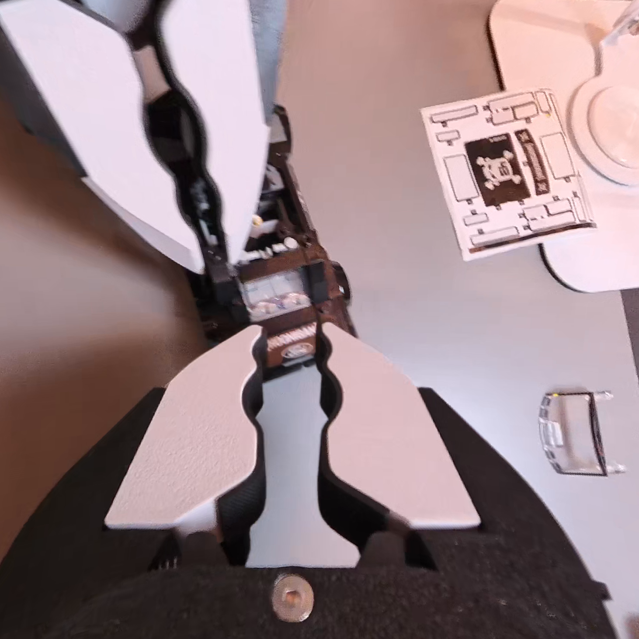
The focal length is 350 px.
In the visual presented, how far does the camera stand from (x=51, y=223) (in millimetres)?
181

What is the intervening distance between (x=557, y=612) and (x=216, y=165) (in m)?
0.143

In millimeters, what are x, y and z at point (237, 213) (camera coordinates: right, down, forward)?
(-33, -41, 141)

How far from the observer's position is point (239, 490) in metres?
0.065

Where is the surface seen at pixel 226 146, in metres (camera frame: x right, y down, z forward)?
(-0.033, -0.060, 0.127)

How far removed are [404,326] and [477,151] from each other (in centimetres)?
13.2

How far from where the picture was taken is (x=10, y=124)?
7.42 inches

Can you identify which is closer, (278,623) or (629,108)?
(278,623)

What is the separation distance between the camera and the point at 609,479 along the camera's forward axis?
224 millimetres

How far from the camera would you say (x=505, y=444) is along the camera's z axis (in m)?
0.213

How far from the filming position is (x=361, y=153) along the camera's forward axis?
0.778ft

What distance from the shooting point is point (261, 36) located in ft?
0.385

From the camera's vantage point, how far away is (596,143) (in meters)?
0.273

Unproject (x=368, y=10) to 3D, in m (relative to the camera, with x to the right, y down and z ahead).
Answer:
(0.031, -0.208, 0.265)

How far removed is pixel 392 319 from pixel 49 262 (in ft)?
0.625

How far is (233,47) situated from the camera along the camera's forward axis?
0.115 m

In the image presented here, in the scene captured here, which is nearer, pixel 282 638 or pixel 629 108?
pixel 282 638

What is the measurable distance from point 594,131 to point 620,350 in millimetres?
152

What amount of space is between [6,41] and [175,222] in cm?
6.0

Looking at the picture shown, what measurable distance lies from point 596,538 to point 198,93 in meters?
0.302
